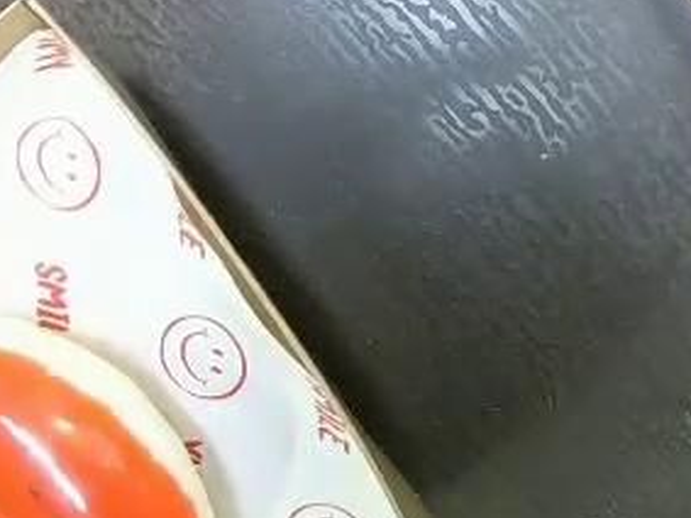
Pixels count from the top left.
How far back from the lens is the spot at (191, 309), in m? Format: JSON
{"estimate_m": 0.151}
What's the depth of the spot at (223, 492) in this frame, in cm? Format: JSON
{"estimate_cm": 15.9}
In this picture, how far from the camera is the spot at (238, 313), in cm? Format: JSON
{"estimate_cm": 15.0}
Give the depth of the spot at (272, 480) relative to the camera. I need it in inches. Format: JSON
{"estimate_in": 6.2}
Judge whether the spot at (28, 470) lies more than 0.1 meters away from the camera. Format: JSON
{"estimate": true}
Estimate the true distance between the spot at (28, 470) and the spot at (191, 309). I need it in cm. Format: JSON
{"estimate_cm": 3.9}
